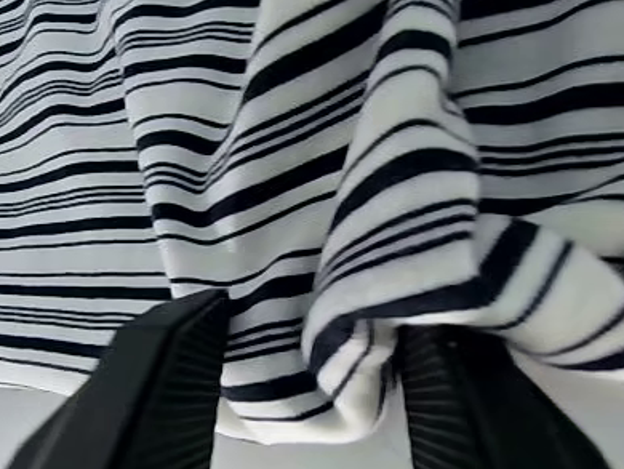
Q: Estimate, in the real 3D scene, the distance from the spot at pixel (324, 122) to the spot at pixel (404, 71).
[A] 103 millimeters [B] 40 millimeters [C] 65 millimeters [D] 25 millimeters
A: D
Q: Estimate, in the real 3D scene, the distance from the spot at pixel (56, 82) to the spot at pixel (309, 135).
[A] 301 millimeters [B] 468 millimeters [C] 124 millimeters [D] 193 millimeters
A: C
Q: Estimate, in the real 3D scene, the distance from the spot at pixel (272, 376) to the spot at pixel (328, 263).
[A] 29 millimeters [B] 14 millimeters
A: A
